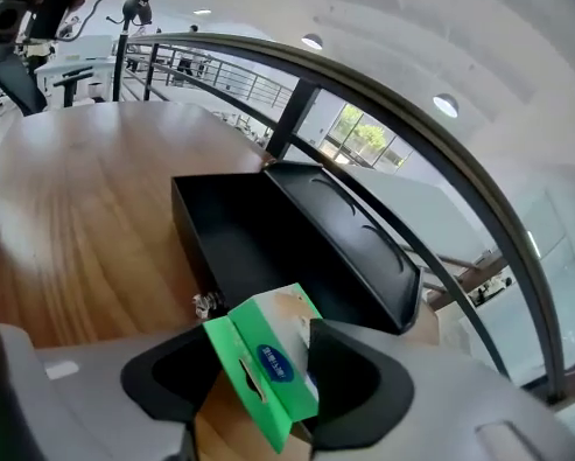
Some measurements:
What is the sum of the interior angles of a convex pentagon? The interior angles of a convex pentagon add up to 540 degrees.
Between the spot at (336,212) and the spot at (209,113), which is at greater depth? That's the spot at (209,113).
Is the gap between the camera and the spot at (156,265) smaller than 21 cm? Yes.
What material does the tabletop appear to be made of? Wood or wood-look laminate
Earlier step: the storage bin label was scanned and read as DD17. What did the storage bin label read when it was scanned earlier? DD17
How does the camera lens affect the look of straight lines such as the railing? The wide-angle lens makes them look strongly curved.
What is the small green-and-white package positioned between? The two dark gripper fingers
